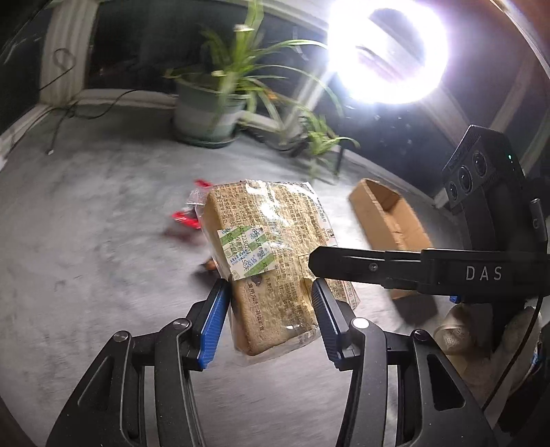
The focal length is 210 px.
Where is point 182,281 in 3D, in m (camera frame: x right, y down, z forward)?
(-0.094, 0.056, 0.206)

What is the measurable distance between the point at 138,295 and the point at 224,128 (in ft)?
1.07

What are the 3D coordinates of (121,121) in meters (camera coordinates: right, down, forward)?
(-0.327, -0.234, 0.332)

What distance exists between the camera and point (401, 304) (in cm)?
31.5

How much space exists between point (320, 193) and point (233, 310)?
1.169 feet

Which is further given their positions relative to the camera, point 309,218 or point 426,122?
point 426,122

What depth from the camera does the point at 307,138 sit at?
408 millimetres

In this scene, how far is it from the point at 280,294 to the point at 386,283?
0.06m

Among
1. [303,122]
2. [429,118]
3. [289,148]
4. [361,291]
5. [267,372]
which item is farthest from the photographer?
[429,118]

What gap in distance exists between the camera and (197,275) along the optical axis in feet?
0.71

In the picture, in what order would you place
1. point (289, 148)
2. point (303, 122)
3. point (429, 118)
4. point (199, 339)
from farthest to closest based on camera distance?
point (429, 118)
point (289, 148)
point (303, 122)
point (199, 339)

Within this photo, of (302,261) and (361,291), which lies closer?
(302,261)

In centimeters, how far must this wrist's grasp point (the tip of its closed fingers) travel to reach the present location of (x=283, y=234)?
3.2

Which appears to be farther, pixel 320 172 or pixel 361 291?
pixel 320 172

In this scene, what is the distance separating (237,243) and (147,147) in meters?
0.32

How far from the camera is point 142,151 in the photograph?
0.988ft

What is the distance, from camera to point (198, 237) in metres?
0.25

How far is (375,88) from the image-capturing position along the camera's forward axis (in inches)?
12.84

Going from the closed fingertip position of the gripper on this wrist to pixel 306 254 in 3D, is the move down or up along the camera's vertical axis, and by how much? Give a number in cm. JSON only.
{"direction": "up", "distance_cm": 1.8}

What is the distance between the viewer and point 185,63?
1.261 feet

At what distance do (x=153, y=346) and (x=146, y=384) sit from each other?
0.13 m

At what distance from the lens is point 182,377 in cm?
4.9

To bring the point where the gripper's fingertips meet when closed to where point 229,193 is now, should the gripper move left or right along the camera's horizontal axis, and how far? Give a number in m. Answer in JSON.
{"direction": "left", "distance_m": 0.026}

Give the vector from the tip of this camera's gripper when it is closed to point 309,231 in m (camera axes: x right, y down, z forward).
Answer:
(0.026, -0.032, 0.012)

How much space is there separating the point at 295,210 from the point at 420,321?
36.9cm

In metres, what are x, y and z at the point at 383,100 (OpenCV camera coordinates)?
(0.241, -0.273, 0.347)

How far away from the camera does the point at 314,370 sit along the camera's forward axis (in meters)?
0.19
